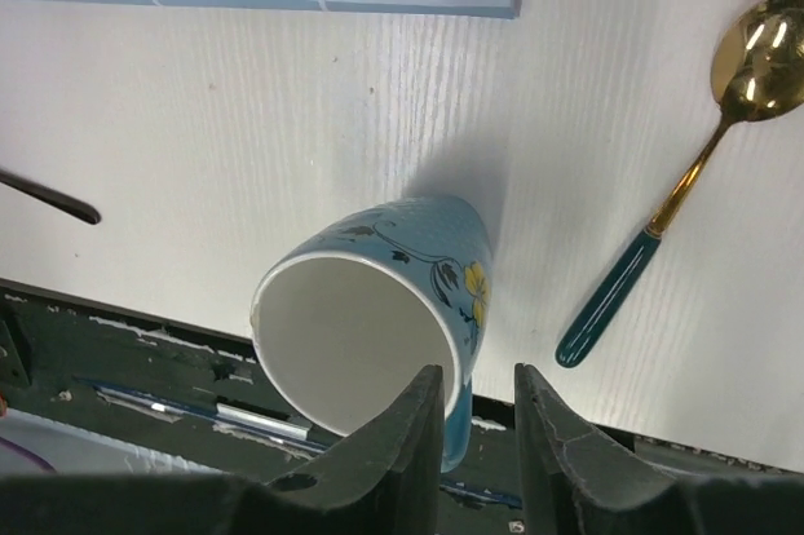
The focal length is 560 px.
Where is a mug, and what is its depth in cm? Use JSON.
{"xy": [365, 322], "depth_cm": 24.4}
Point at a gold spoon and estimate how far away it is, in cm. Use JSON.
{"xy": [777, 58], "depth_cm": 19.8}
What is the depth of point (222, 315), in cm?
34.9
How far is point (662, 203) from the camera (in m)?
0.249
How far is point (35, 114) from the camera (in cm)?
30.7
